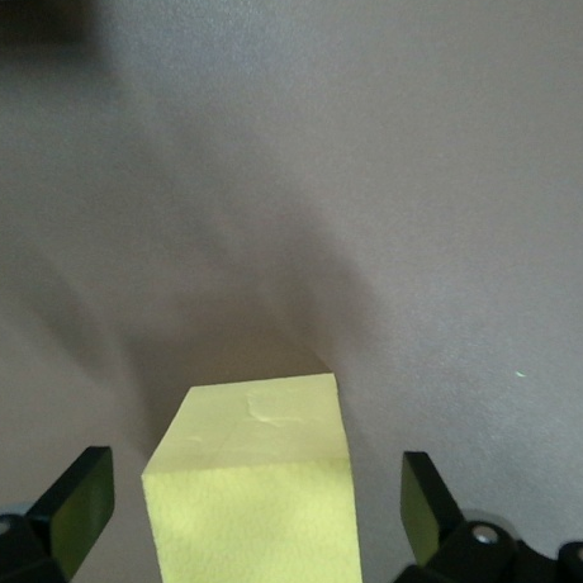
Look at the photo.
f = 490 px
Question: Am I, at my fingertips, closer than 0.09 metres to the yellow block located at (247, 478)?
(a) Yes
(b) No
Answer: (a)

